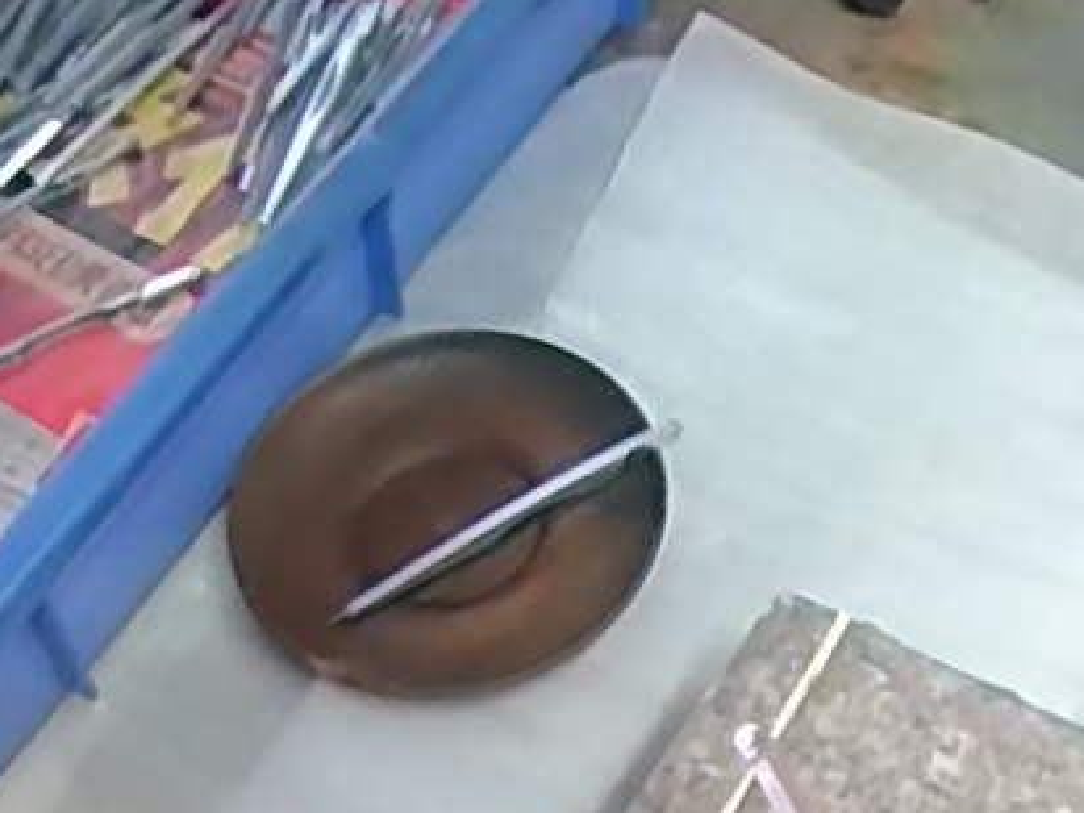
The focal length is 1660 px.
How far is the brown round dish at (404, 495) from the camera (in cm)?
44.4
